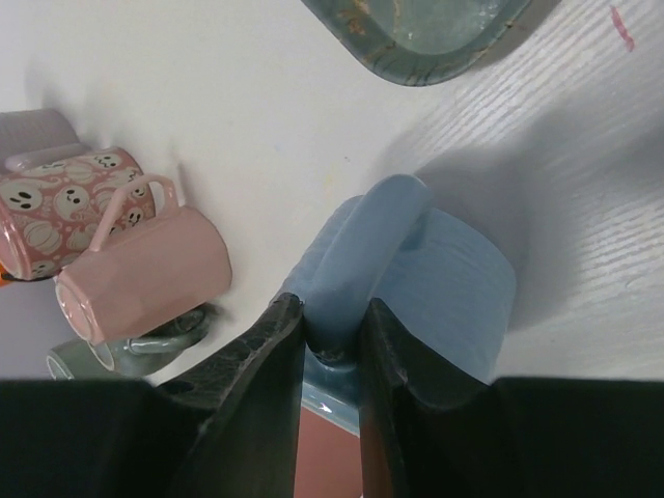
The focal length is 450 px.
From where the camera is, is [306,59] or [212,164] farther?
[212,164]

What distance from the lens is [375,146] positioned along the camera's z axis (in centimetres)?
23.7

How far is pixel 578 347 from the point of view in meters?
0.208

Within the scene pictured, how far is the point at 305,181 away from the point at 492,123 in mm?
123

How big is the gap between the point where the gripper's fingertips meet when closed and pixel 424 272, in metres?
0.036

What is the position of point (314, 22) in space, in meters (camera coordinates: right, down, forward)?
(-0.009, -0.117, 0.230)

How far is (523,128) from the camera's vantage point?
0.185 m

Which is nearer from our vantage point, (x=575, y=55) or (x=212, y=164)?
(x=575, y=55)

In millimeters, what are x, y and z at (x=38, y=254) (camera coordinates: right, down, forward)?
(-231, 5, 354)

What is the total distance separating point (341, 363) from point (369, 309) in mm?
21

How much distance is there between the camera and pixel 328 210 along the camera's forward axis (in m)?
0.278

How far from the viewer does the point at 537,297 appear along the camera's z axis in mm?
211

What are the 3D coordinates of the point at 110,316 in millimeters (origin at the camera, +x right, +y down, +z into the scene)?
(-154, 47, 312)

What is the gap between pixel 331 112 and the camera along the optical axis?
0.246m

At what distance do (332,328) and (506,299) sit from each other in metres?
0.094

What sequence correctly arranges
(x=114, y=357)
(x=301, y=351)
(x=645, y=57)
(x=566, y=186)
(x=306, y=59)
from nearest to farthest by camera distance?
(x=301, y=351) → (x=645, y=57) → (x=566, y=186) → (x=306, y=59) → (x=114, y=357)

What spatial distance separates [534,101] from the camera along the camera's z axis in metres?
0.178

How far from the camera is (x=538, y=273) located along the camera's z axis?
20.6 centimetres

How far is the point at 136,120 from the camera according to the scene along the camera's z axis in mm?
382

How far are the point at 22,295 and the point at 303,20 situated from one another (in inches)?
30.19

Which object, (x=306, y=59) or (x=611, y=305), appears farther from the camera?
(x=306, y=59)

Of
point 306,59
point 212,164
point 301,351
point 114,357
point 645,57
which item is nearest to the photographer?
point 301,351

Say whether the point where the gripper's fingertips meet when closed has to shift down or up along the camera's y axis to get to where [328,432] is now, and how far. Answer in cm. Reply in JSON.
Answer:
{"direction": "down", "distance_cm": 10.7}

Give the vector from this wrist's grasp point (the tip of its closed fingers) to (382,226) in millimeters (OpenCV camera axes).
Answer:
(15, -24, -17)

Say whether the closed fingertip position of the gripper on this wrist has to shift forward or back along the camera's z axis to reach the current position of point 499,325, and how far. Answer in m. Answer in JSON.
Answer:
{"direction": "forward", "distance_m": 0.024}

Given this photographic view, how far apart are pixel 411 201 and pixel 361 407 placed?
64 millimetres

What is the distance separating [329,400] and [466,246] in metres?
0.079
